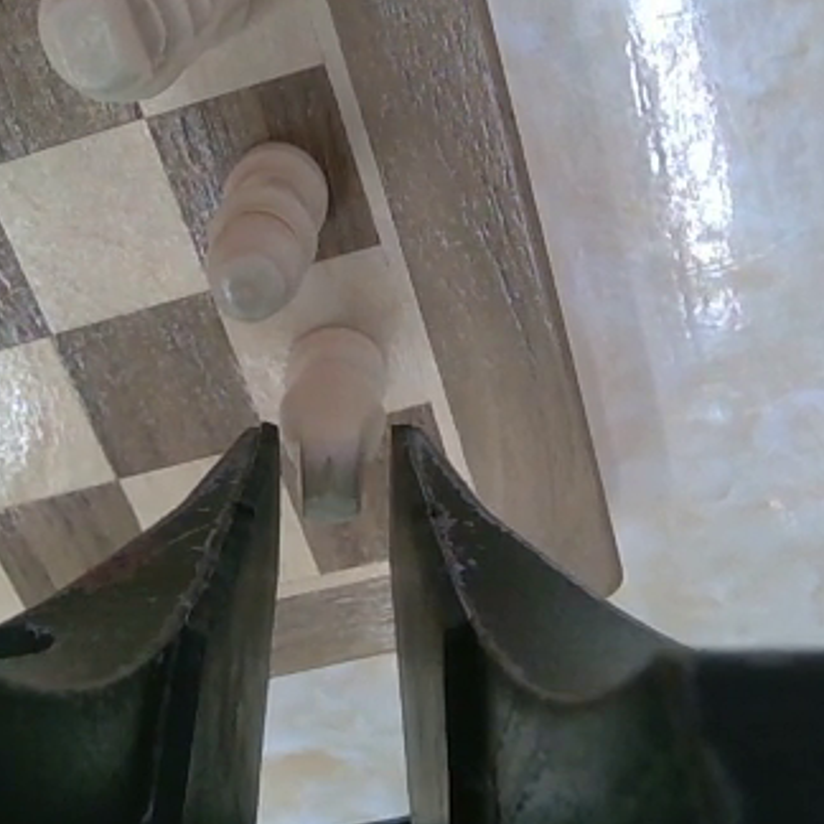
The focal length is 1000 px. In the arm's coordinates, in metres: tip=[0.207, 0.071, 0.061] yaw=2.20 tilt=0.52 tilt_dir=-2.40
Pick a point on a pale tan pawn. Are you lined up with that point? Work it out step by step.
Pale tan pawn: at (336, 364)
Going straight down, the gripper lands at: (336, 446)
Error right in the image ≈ 0.000 m
Error up in the image ≈ 0.006 m
Image right, in the arm's axes = (cos(yaw), sin(yaw)) = (cos(2.20), sin(2.20)) = (-0.589, 0.808)
Image up, in the arm's axes = (-sin(yaw), cos(yaw)) = (-0.808, -0.589)
Move = error right × image right + error up × image up = 0.000 × (-0.589, 0.808) + 0.006 × (-0.808, -0.589) = (-0.005, -0.004) m
New position = tip + move = (0.207, 0.071) + (-0.005, -0.004) = (0.202, 0.067) m
Length of the move = √((-0.005)² + (-0.004)²) = 0.006 m
Lined up (within 0.02 m)? 0.006 < 0.02, so yes
